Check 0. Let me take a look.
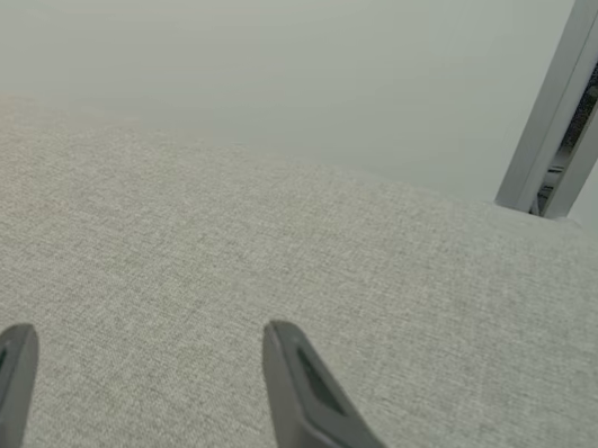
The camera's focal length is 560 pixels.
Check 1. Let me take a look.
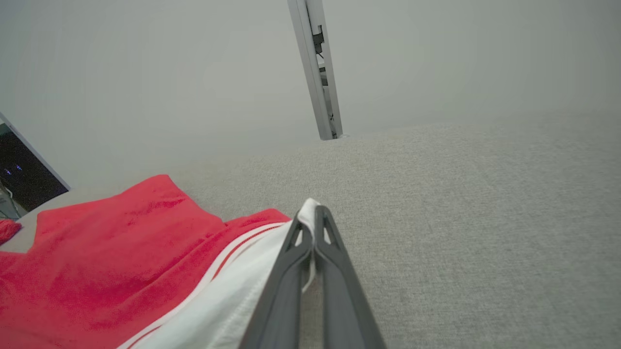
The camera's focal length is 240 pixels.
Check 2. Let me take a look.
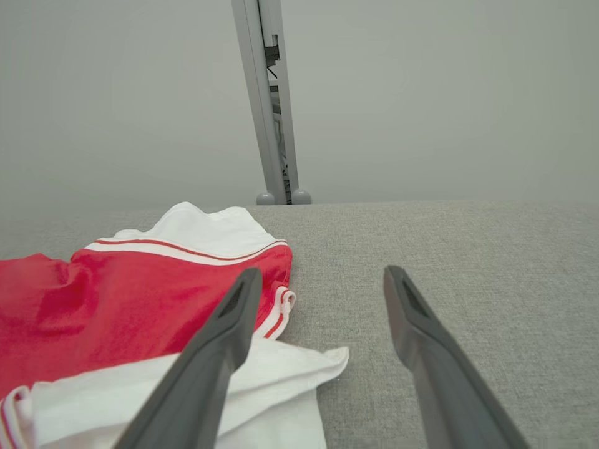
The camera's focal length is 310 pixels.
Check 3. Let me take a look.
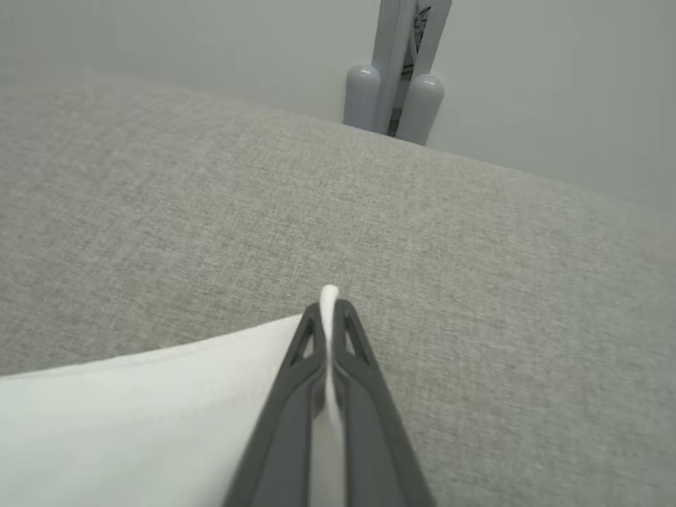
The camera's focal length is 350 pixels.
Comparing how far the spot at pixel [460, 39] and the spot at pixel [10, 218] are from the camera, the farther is the spot at pixel [460, 39].
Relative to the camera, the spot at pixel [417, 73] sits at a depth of 403 millimetres.
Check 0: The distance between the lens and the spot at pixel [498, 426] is 178 millimetres.
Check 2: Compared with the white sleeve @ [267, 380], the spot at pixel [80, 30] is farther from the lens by 369 millimetres.
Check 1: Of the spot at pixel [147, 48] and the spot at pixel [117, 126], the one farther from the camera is the spot at pixel [117, 126].
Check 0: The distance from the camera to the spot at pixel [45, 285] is 193 millimetres.
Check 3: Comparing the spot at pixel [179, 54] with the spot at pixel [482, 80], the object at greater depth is the spot at pixel [179, 54].
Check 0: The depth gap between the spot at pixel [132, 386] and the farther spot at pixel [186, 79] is 505 millimetres.
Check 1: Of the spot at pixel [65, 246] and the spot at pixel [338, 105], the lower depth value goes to the spot at pixel [65, 246].
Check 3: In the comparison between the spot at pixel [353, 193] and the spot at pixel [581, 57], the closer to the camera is the spot at pixel [353, 193].
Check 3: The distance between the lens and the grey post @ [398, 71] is 405 millimetres.
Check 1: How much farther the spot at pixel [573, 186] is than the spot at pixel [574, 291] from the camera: 60 millimetres.
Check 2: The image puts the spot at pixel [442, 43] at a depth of 478 millimetres.
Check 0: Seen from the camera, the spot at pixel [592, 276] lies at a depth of 275 millimetres.
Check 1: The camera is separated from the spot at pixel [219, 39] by 550 millimetres.
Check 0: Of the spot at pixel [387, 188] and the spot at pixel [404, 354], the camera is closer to the spot at pixel [404, 354].
